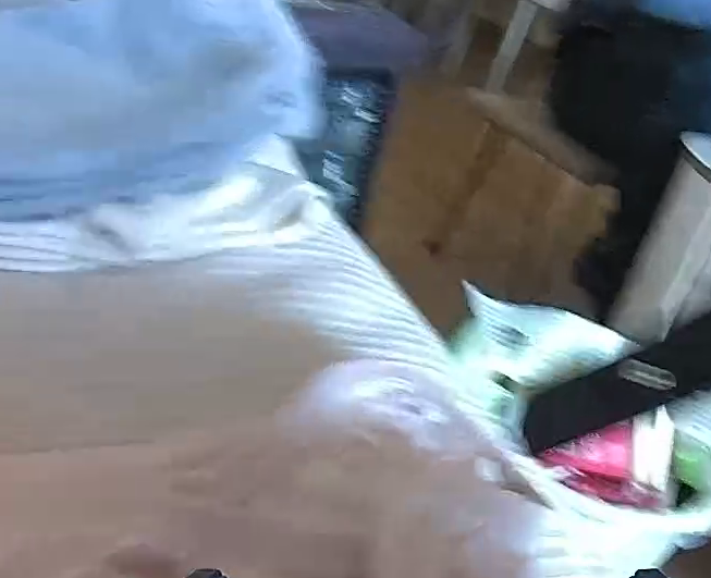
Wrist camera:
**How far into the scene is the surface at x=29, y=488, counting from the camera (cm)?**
24.4 cm

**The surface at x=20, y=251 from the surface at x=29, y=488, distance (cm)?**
14.5 cm

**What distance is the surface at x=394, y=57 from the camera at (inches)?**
41.4 in

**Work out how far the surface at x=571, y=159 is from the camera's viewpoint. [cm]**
117.5 cm

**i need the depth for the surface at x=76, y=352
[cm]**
32.2 cm

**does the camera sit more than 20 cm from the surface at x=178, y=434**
yes

